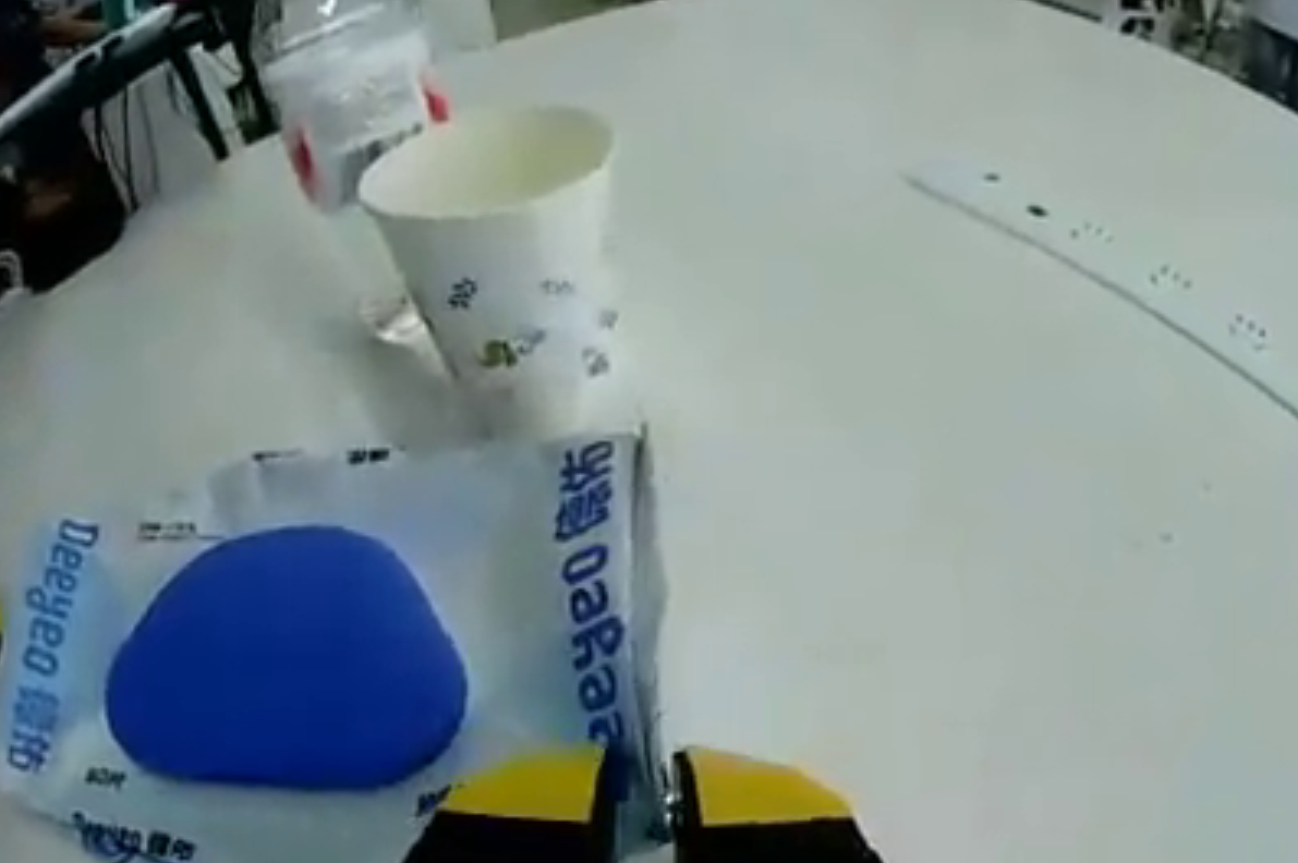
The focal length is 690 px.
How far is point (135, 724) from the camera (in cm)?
13.9
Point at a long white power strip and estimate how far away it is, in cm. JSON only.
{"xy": [1087, 246], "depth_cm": 24.7}
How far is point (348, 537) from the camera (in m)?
0.173
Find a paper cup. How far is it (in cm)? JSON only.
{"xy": [514, 256], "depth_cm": 15.5}
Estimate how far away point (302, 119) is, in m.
0.176
